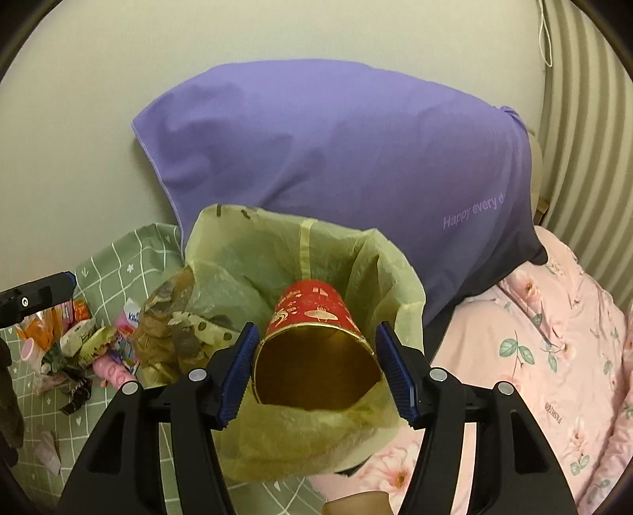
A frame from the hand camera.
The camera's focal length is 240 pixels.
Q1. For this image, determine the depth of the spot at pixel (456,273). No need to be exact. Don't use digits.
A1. Eighteen inches

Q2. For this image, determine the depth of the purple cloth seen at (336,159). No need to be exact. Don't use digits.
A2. Ten inches

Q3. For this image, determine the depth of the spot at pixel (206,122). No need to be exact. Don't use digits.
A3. Nine inches

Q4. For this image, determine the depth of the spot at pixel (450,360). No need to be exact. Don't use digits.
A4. Sixteen inches

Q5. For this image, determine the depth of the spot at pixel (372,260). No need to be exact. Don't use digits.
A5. Eight inches

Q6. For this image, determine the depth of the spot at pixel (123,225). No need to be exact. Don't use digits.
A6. Twelve inches

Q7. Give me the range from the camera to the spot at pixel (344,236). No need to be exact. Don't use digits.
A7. Eight inches

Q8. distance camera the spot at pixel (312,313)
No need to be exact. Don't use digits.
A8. Five inches

